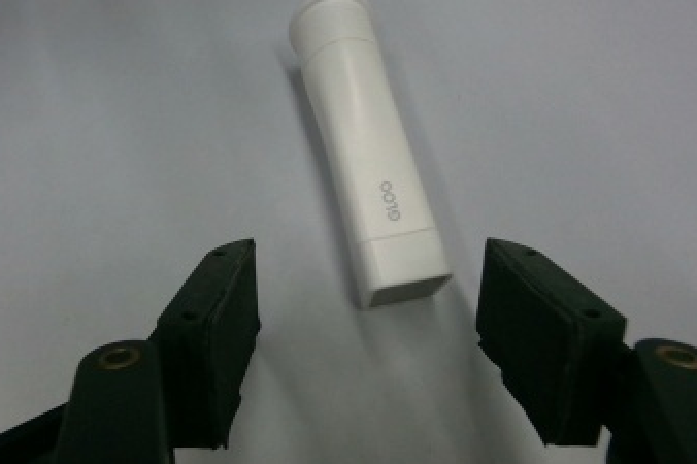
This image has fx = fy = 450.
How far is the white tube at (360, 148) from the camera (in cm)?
11.4
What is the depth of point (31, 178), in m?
0.131
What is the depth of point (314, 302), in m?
0.117
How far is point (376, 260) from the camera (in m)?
0.101
